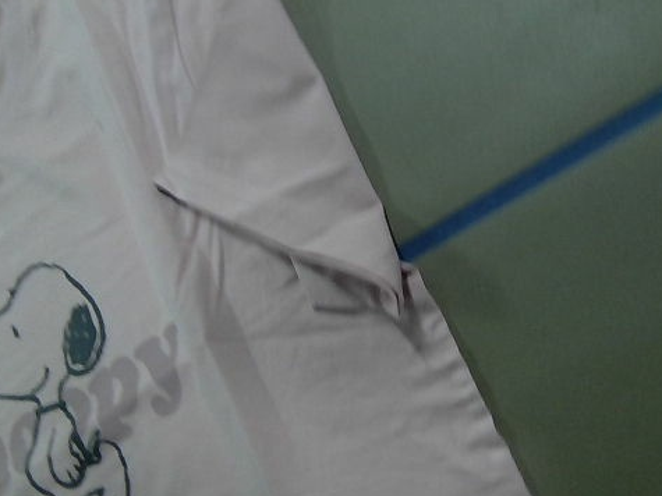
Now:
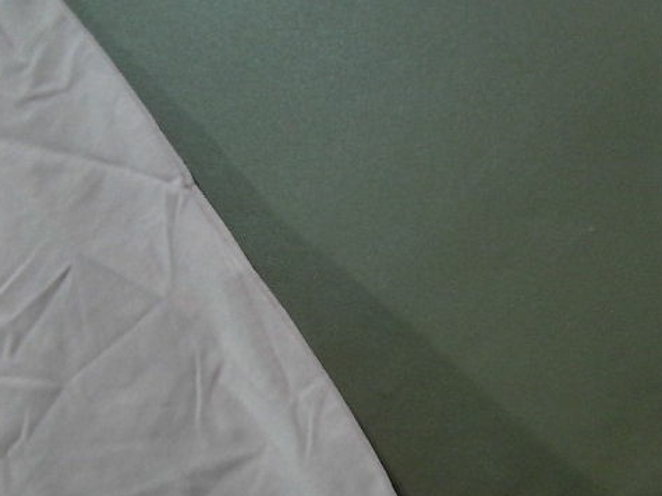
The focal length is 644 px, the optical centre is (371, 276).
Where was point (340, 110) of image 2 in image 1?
out of view
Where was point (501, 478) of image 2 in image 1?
out of view
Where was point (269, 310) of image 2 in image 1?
out of view
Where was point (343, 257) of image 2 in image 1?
out of view
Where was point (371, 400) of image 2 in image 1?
out of view
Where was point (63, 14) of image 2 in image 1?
out of view
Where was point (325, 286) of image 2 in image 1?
out of view
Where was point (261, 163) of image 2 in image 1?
out of view
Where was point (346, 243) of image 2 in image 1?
out of view
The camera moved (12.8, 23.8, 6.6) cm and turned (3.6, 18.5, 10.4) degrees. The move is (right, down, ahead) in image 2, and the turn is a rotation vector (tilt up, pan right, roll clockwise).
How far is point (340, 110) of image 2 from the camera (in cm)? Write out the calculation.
In image 1: out of view, so can't triangulate
Depth ≈ 19.7 cm
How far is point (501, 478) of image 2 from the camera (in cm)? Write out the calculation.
In image 1: out of view, so can't triangulate
Depth ≈ 18.4 cm
